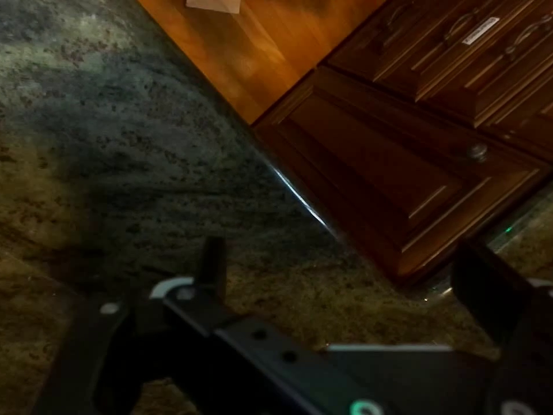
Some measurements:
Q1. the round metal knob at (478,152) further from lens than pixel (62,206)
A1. Yes.

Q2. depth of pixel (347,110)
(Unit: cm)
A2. Around 98.6 centimeters.

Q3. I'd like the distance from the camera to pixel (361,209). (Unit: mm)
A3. Around 750 millimeters.

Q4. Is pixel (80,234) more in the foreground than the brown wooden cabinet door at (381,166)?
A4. Yes.

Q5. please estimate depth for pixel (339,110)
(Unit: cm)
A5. Around 100.9 centimeters.

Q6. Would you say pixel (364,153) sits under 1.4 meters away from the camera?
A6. Yes.

